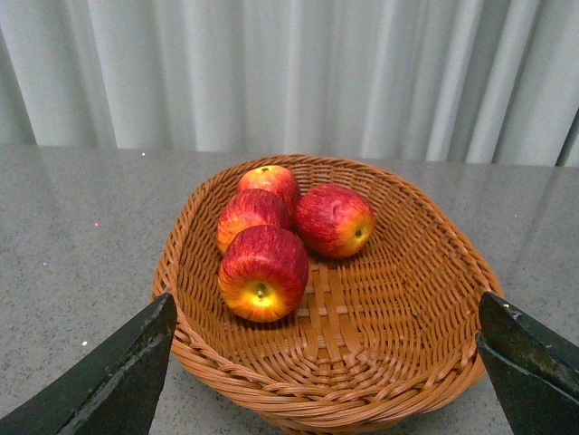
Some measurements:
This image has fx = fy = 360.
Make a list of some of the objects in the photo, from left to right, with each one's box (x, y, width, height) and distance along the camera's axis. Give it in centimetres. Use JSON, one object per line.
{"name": "white curtain", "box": [0, 0, 579, 166], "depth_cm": 61.0}
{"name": "brown wicker basket", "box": [153, 155, 349, 278], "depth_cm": 27.0}
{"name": "red apple", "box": [216, 188, 75, 65], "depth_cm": 30.8}
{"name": "red apple", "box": [218, 225, 90, 98], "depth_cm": 24.3}
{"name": "red apple", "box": [237, 165, 64, 54], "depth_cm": 36.3}
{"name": "red apple", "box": [295, 184, 80, 74], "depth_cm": 32.5}

